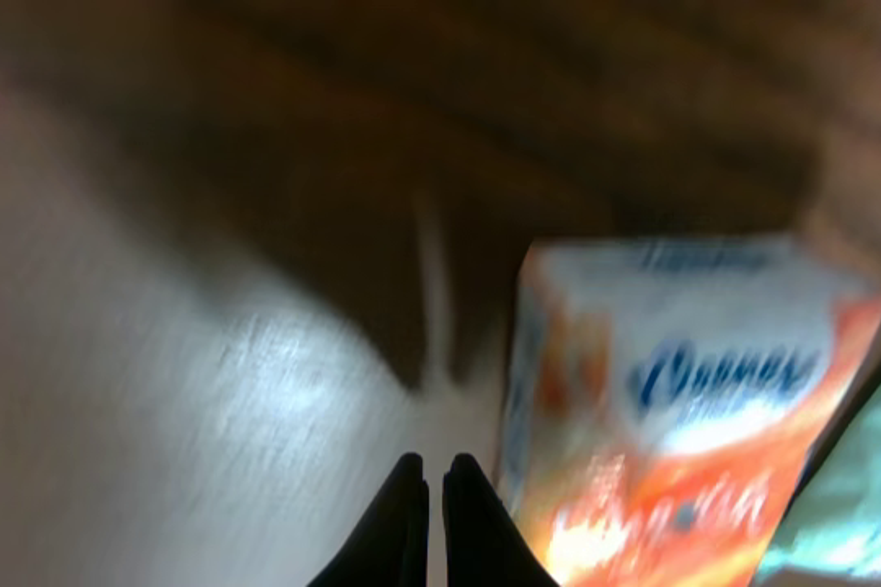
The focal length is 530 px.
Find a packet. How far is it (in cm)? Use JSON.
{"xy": [692, 341], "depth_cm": 7.9}
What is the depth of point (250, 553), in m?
0.121
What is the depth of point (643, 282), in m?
0.087
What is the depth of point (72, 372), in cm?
9.2
